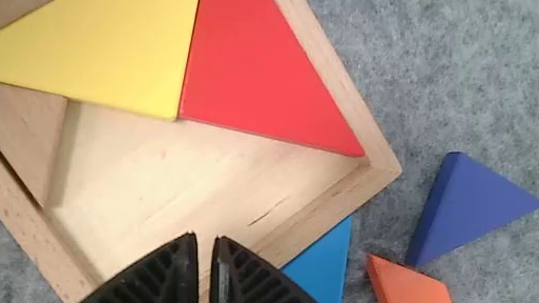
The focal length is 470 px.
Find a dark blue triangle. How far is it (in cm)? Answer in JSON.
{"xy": [468, 204], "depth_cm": 18.5}
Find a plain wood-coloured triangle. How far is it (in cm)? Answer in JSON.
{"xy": [17, 130], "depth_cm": 14.6}
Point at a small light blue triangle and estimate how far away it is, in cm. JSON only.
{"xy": [322, 268], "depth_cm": 16.7}
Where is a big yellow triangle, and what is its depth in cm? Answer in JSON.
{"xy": [112, 38], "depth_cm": 14.9}
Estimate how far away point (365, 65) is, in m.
0.182
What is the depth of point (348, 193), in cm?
17.1
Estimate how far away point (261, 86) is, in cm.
16.1
